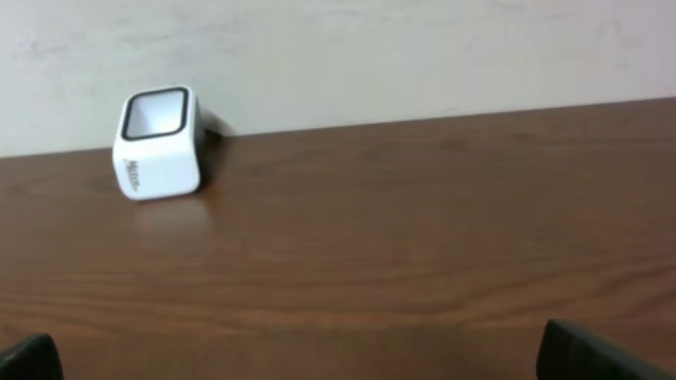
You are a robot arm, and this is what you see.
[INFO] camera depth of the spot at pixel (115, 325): 33.2 cm
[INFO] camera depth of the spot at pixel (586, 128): 51.7 cm
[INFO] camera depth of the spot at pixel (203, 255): 39.3 cm
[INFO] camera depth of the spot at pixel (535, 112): 56.5 cm
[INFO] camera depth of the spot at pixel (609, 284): 32.7 cm
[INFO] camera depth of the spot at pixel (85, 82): 58.1 cm
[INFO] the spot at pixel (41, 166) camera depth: 58.8 cm
